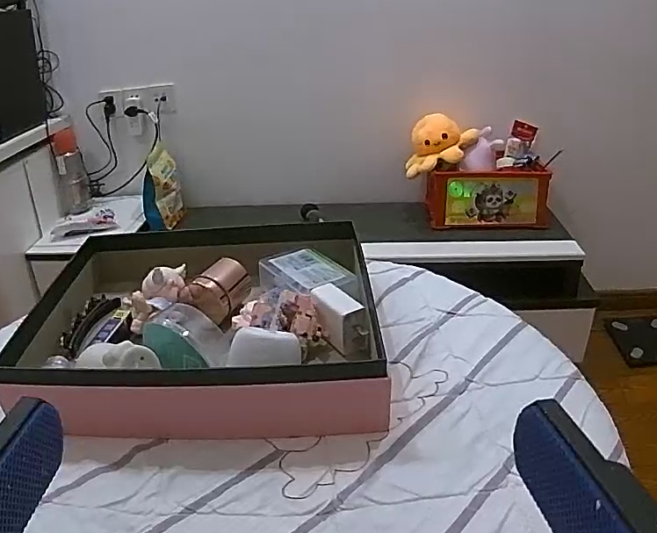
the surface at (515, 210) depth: 1.40 m
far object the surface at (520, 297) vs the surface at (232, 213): the surface at (232, 213)
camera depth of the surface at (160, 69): 1.48 m
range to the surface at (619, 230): 1.63 m
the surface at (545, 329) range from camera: 1.35 m
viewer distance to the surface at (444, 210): 1.41 m
